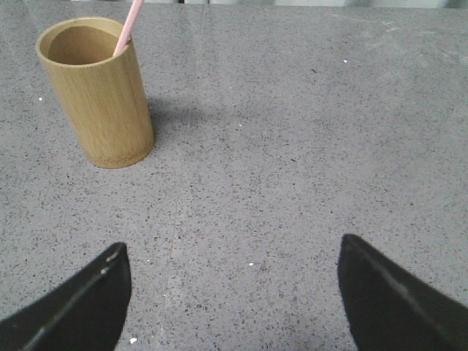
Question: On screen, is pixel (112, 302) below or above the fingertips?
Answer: In the image, pixel (112, 302) is below the fingertips.

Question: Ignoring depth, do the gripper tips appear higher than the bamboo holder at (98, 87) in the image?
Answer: No.

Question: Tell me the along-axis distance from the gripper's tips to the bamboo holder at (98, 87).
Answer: 0.211 metres or so.

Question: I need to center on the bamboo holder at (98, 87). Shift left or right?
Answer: Hmm, left.

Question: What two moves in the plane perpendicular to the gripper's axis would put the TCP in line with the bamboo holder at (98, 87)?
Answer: Move 0.114 metres left and 0.028 metres up.

